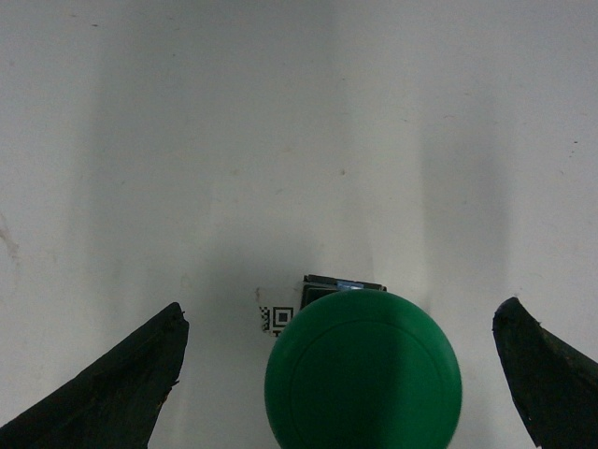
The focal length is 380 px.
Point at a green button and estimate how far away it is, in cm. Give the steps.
Pixel: (362, 373)
Opposite edges: (267, 369), (458, 369)
Size in pixels = 458 - 267 = 191 px
Physical size ~ 4.1 cm
Depth = focal length * physical size / size in pixels = 380 * 4.1 / 191 = 8.2 cm
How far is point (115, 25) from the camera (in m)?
0.151
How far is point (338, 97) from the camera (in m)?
0.148
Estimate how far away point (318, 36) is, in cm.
15.0
